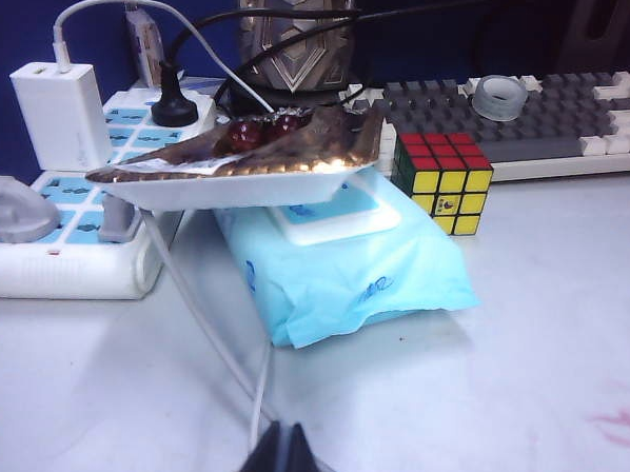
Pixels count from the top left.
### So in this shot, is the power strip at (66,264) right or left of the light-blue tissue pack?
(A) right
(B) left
(B) left

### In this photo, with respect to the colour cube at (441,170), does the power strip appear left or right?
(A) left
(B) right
(A) left

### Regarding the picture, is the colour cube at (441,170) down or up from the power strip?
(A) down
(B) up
(B) up

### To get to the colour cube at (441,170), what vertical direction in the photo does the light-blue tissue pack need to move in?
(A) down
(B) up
(B) up

